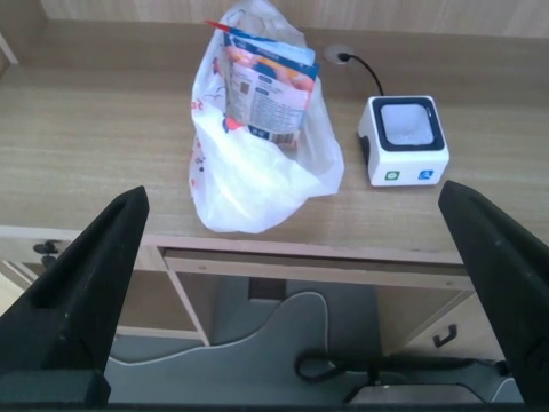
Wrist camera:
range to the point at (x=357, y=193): 49.5 centimetres
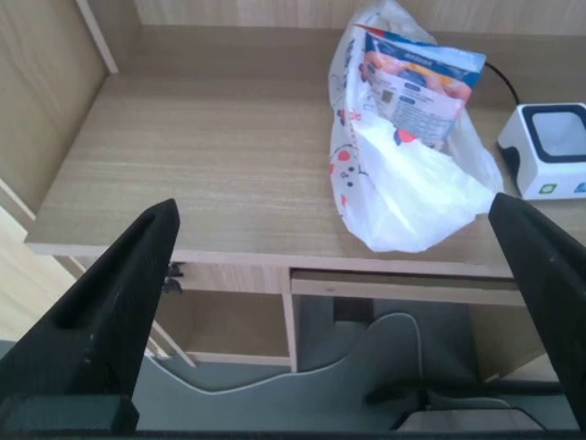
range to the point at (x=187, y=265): 50.2 centimetres
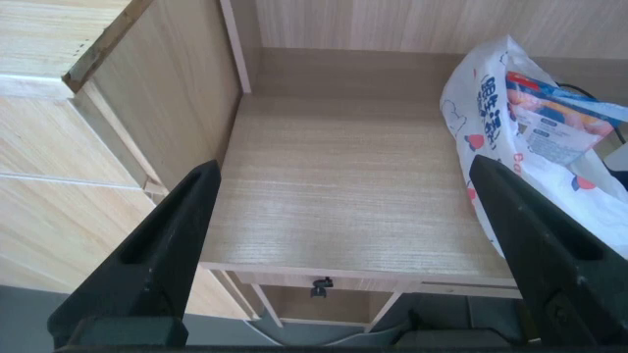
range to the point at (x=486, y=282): 40.9 centimetres
